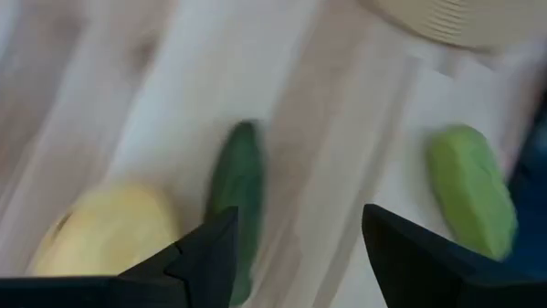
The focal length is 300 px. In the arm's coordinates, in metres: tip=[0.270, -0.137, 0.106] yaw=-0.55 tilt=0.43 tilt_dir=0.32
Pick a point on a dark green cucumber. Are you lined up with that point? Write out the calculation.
Dark green cucumber: at (237, 182)
Going straight down, the gripper lands at: (253, 194)
Offset right in the picture ≈ -0.010 m
Offset up in the picture ≈ 0.008 m
Picture right, in the arm's axes = (cos(yaw), sin(yaw)) = (cos(-0.55), sin(-0.55)) = (0.853, -0.523)
Picture up, in the arm's axes = (-sin(yaw), cos(yaw)) = (0.523, 0.853)
Move = offset right * picture right + offset up * picture up = -0.010 * (0.853, -0.523) + 0.008 * (0.523, 0.853) = (-0.004, 0.012) m
New position = tip + move = (0.270, -0.137) + (-0.004, 0.012) = (0.266, -0.125) m
Length of the move = sqrt((-0.004)^2 + 0.012^2) = 0.013 m
Lined up (within 0.02 m)? 0.013 < 0.02, so yes
